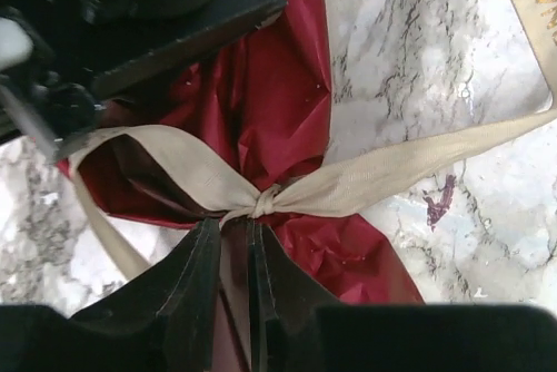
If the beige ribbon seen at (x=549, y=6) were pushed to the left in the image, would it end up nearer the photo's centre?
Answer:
Yes
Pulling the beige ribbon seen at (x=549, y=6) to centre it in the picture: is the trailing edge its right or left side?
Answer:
Right
